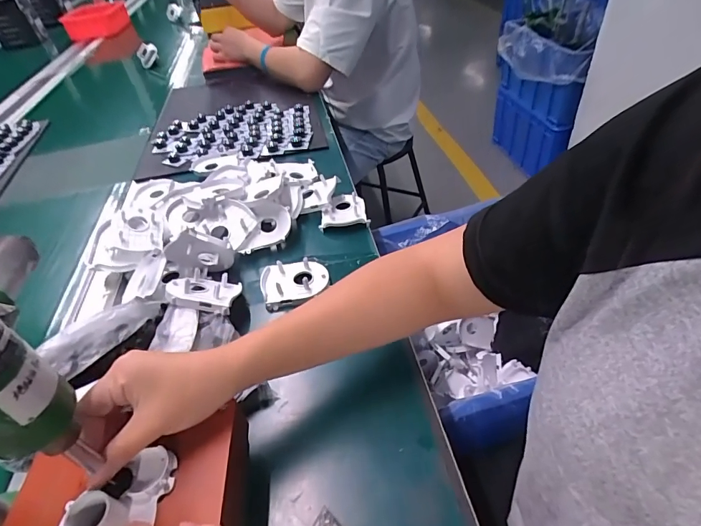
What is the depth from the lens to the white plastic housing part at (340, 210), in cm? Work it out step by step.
Opposite edges: (318, 227), (368, 220)
Actual size across the view: about 7.4 cm
Size in the image = sqrt((368 - 318)^2 + (227 - 220)^2) = 50 px
Focal length: about 410 px
Depth = focal length * actual size / size in the image = 410 * 7.4 / 50 = 60.7 cm
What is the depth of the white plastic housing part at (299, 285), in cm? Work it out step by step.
Opposite edges: (260, 290), (329, 273)
Actual size across the view: about 8.9 cm
Size in the image = sqrt((329 - 260)^2 + (290 - 273)^2) = 71 px
Depth = focal length * actual size / size in the image = 410 * 8.9 / 71 = 51.4 cm
